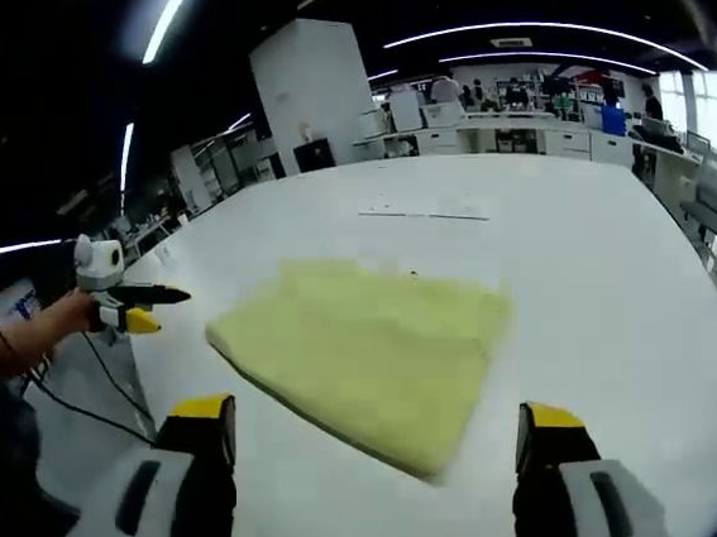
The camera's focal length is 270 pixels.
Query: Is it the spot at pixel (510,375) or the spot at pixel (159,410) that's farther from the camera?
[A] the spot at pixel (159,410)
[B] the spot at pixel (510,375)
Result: [A] the spot at pixel (159,410)
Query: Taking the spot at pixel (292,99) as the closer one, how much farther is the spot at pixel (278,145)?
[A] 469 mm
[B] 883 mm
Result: [A] 469 mm
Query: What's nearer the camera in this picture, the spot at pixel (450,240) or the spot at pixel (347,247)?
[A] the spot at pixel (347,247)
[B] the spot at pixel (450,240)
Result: [B] the spot at pixel (450,240)
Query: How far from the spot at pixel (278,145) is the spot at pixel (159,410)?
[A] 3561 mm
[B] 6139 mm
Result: [A] 3561 mm
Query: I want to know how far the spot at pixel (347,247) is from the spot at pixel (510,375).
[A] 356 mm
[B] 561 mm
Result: [A] 356 mm
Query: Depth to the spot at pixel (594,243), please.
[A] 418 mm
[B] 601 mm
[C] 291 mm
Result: [C] 291 mm
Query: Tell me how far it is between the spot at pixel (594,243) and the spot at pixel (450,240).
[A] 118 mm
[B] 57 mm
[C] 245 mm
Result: [C] 245 mm
